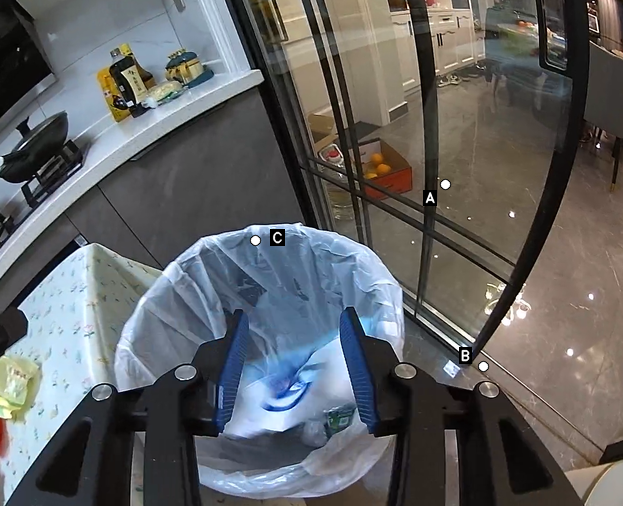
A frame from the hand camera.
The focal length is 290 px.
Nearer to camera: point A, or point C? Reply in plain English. Between point A and point C, the one that comes first in depth is point C.
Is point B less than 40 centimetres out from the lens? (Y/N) N.
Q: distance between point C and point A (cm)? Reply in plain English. Point C and point A sit about 43 centimetres from each other.
